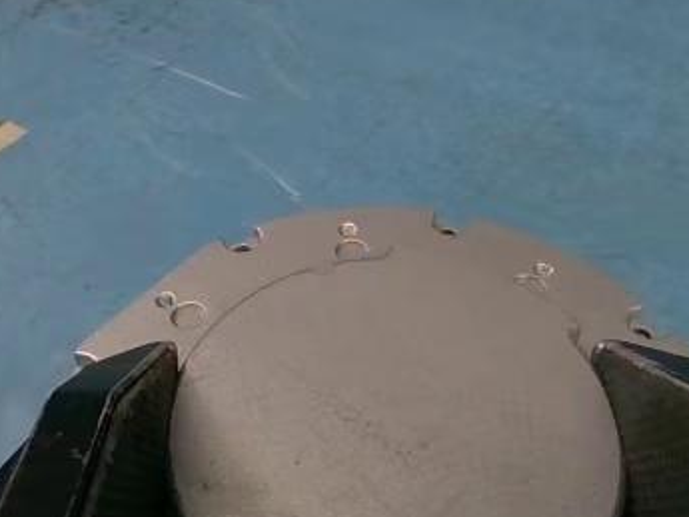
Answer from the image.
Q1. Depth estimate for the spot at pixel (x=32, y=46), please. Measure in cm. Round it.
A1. About 30 cm.

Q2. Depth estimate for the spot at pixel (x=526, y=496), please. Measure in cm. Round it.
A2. About 9 cm.

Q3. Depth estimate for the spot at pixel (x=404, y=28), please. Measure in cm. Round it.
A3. About 28 cm.

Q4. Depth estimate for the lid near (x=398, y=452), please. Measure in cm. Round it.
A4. About 9 cm.

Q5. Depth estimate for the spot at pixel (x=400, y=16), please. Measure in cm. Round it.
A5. About 28 cm.

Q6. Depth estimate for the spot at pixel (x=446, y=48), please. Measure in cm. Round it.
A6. About 26 cm.

